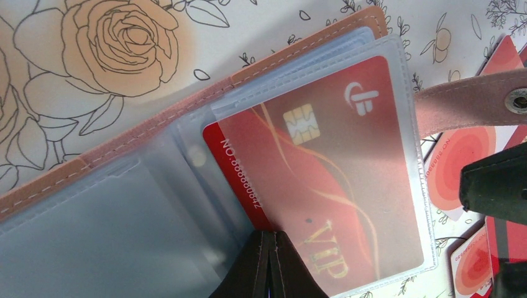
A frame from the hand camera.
(1) How far is the red card located at column 308, row 152 from me, looking through this camera in mm? Digits only.
Solution: 81
(2) Planning a pinch grasp: is the red card located at column 308, row 152 narrower than the 20 mm finger gap? Answer yes or no.
Solution: No.
